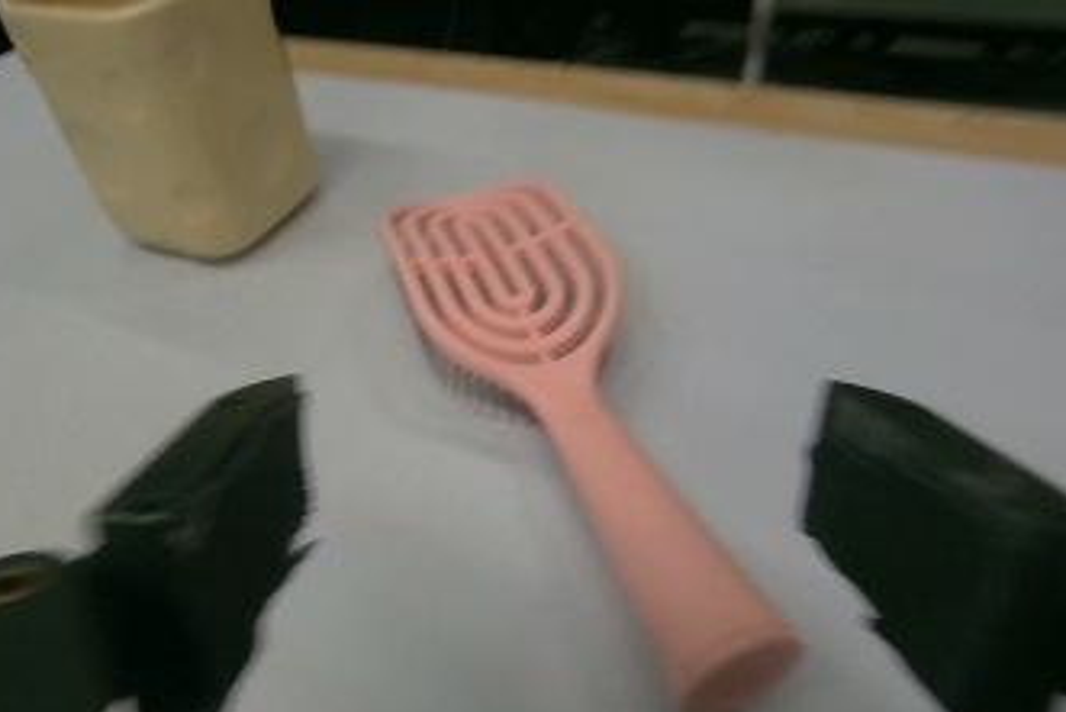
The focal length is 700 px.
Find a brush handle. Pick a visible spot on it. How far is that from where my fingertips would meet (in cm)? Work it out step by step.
Where the fingertips would meet: at (540, 426), depth ≈ 11.2 cm
Brush handle: at (726, 639), depth ≈ 14.6 cm
Forward = object depth - fingertip depth = 14.6 - 11.2 = 3.4 cm
Right of the fingertips ≈ 4.2 cm
Down from the fingertips ≈ 4.7 cm
Distance = √(forward² + right² + down²) = √(3.4² + 4.2² + 4.7²) = 7.2 cm
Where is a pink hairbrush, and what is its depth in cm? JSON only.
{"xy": [507, 272], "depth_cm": 24.9}
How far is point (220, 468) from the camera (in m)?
0.072
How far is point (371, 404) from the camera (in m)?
0.253
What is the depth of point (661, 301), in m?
0.277
